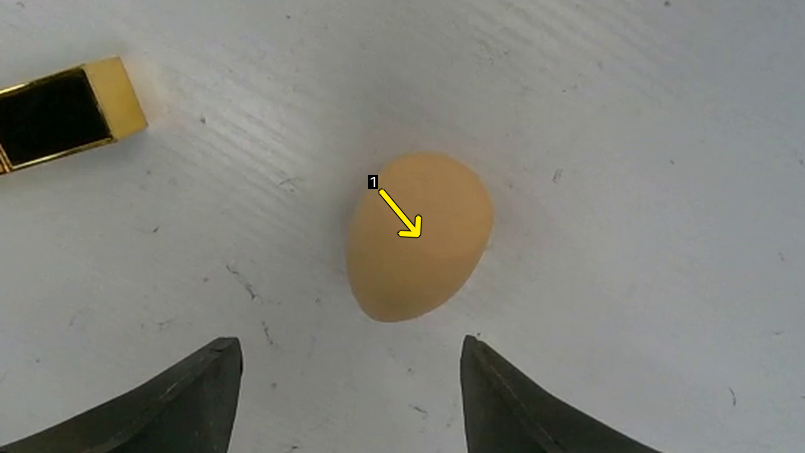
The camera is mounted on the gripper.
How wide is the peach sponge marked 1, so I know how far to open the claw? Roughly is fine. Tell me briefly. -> Looks like 0.04 m.
